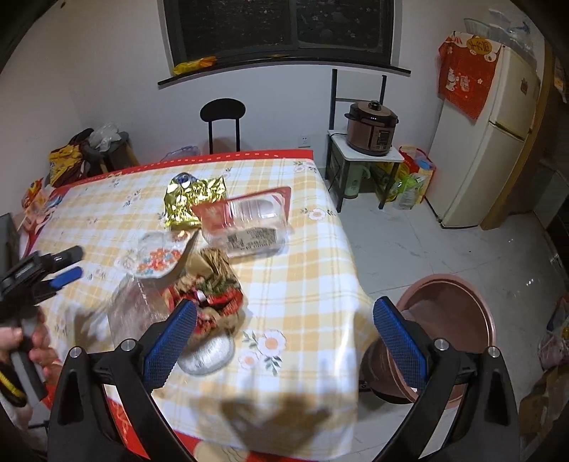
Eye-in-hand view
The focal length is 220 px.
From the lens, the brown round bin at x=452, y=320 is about 14 inches away.
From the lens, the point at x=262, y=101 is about 45 inches away.
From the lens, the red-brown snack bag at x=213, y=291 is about 10 inches away.
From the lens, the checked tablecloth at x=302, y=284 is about 12 inches away.
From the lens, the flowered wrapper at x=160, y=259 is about 11 inches away.
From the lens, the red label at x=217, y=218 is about 12 inches away.
